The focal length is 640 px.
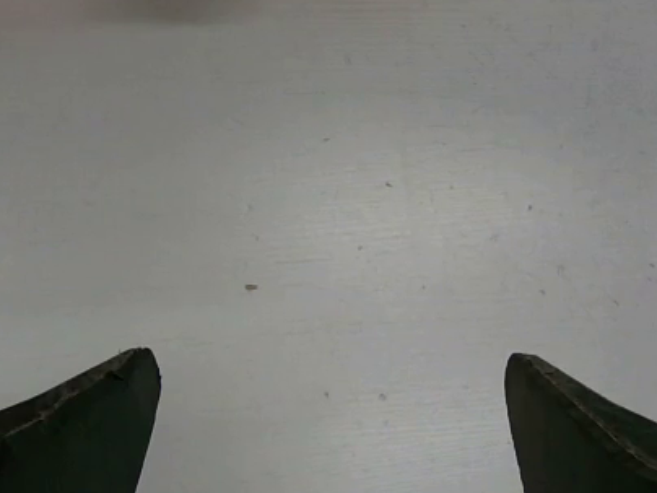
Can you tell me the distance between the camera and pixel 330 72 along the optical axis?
0.401m

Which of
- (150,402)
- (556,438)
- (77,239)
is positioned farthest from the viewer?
(77,239)

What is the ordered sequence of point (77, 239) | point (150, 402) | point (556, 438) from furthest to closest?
point (77, 239)
point (150, 402)
point (556, 438)

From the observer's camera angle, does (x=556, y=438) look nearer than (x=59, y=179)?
Yes

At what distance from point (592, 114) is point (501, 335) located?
0.158 meters

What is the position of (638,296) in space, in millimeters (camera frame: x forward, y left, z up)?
(416, -207, -34)

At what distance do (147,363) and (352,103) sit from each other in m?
0.285

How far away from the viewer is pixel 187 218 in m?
0.384

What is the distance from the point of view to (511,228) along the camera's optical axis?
1.340ft

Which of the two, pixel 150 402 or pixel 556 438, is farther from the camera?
pixel 150 402

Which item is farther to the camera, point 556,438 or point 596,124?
point 596,124

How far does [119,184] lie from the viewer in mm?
380

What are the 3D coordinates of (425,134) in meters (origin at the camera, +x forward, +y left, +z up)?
(0.406, -0.061, 0.070)

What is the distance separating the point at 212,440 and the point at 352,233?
15.0cm

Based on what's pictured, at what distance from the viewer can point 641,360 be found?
41.3 centimetres

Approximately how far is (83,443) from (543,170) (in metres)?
0.364

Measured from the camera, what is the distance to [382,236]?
0.398 m

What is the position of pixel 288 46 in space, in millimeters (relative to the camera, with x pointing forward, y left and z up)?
(399, 24, 121)

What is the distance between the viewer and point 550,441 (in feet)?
0.369

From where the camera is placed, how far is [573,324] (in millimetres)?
409

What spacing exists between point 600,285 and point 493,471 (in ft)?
0.461

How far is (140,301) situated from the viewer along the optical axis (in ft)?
1.236

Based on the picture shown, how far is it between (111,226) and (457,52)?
0.784ft
